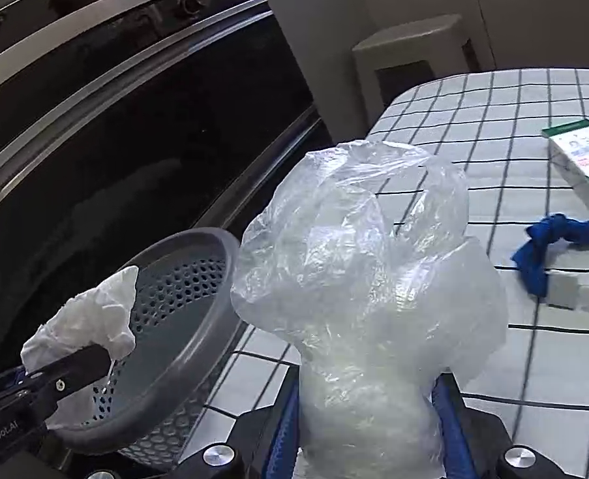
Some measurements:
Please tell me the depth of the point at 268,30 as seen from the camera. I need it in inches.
31.1
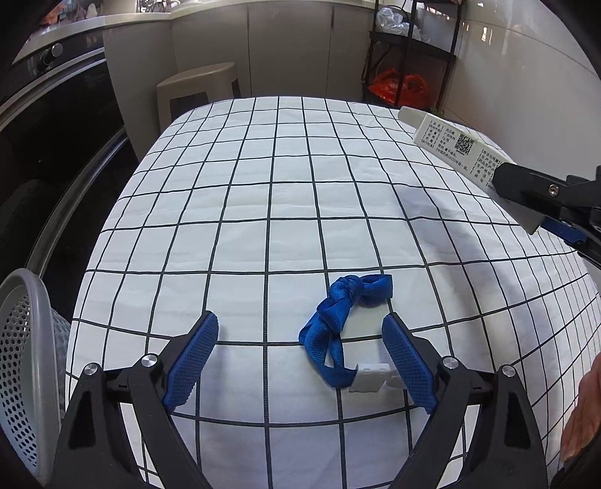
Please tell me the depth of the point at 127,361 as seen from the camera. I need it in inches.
4.1
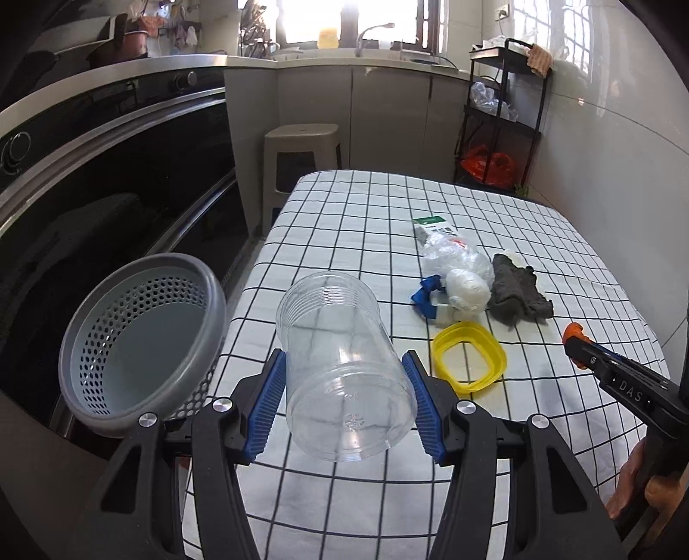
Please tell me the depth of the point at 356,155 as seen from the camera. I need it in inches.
46.1
